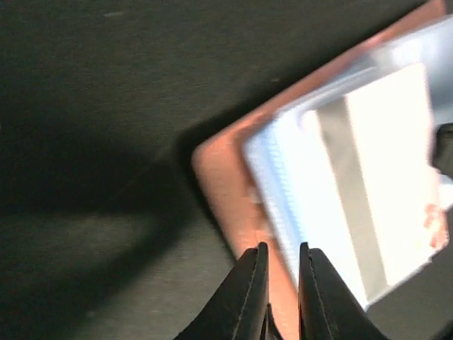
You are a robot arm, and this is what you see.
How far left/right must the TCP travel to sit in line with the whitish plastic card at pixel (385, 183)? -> Something like 3.6 centimeters to the right.
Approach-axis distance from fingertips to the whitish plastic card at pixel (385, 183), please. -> That'd be 4.3 centimeters.
